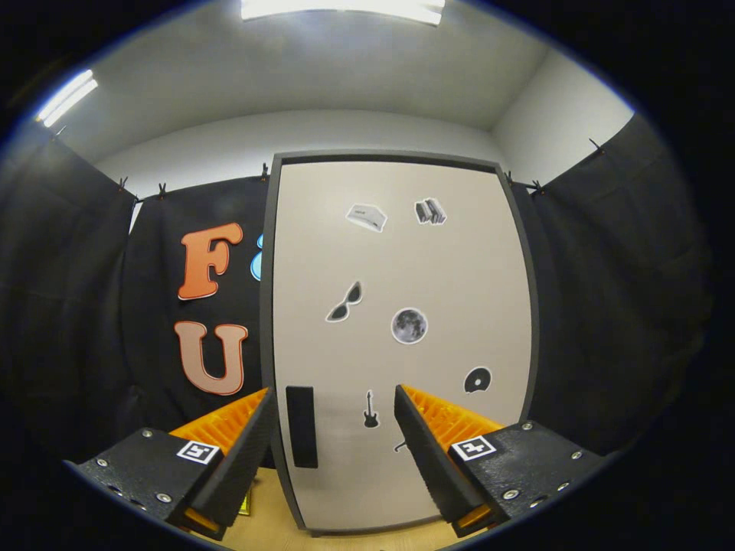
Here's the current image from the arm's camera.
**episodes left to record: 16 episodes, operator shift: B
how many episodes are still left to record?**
There are 16 episodes left to record.

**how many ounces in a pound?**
16 ounces

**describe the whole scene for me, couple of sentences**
A gripper with black and orange fingers, each carrying a square black-and-white marker, points at a pale dark-framed panel decorated with cutouts such as sunglasses, a moon and a guitar. Black cloth hangs on both sides, with big letters F and U on the left part. Bright ceiling lights and pale walls show above.

**Distance between the dark handle located at 302,435 and the tall pale shoe cabinet door located at 403,337 please
(Unit: cm) Leave out the unit.**
19.8

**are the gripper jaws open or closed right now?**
open

**If I'm looking through this camera, how far away is the point at 190,259? (Unit: cm) Leave out the unit.**
95.2

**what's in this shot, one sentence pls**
A wide-angle view from between two gripper fingers, facing a tall pale panel with picture stickers on it and black cloth hung around it.

**Say which is more distant from the camera: the point at 486,129 or the tall pale shoe cabinet door located at 403,337.**
point at 486,129

